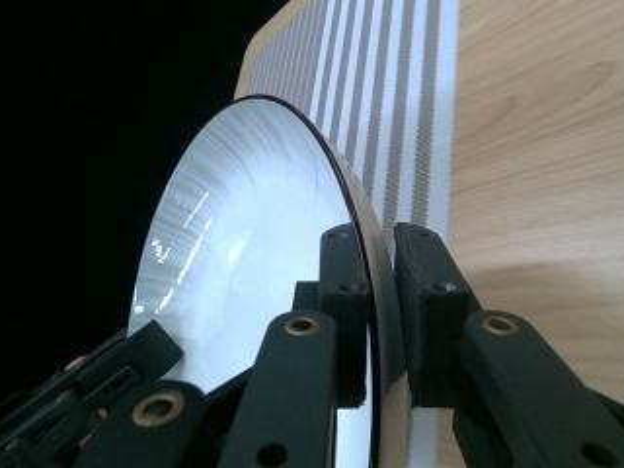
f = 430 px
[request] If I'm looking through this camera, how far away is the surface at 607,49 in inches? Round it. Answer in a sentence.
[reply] Relative to the camera, the surface at 607,49 sits at a depth of 7 inches.
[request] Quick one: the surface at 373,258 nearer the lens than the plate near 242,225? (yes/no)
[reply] yes
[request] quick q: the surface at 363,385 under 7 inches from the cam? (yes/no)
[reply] yes
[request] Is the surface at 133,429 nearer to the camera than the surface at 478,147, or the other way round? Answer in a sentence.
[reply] Weighing the surface at 478,147 against the surface at 133,429 for camera distance, the nearer is the surface at 133,429.
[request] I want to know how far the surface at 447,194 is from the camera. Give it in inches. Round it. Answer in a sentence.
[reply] The estimated depth of the surface at 447,194 from the camera is 9 inches.
